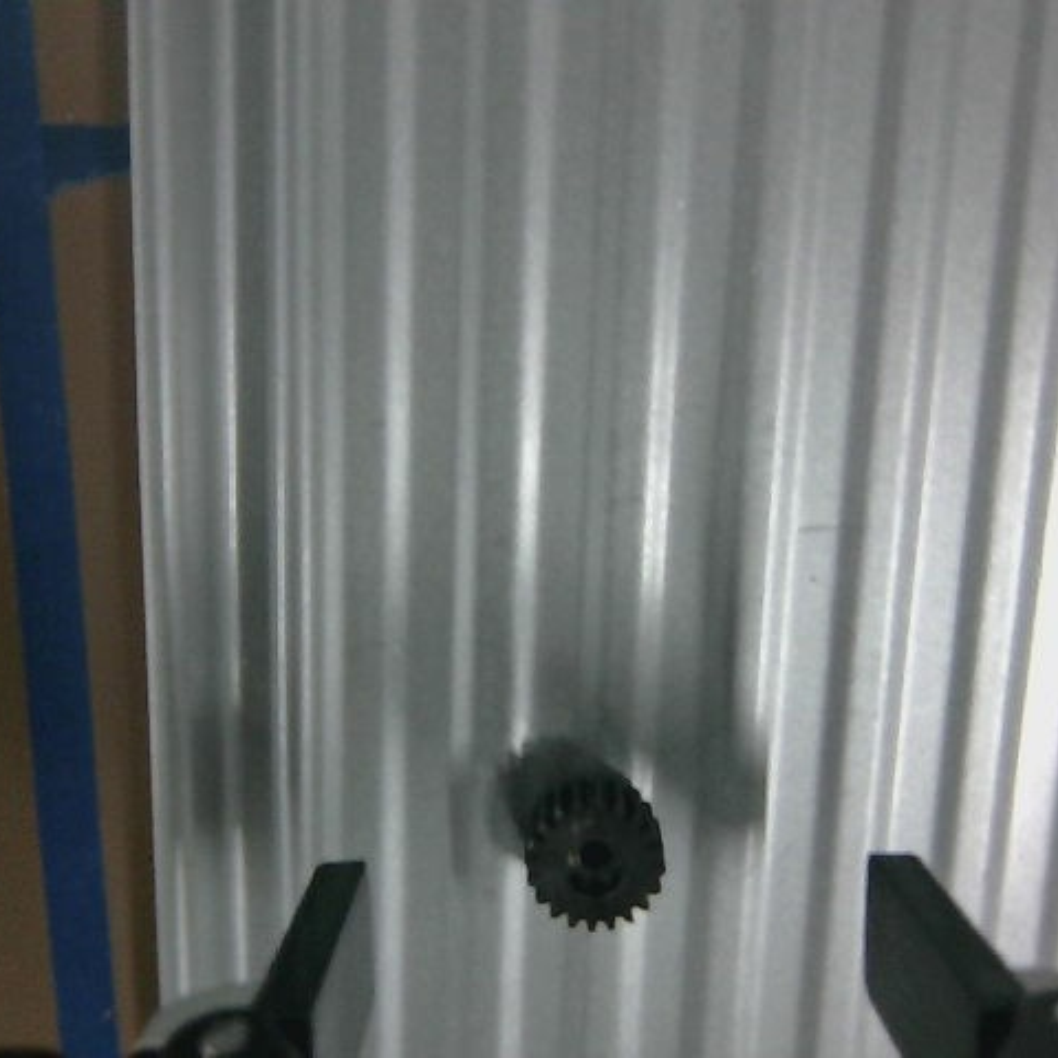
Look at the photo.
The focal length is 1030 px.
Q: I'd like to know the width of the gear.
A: Maybe 2.2 centimetres.
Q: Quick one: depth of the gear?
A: I'd estimate 16.1 centimetres.
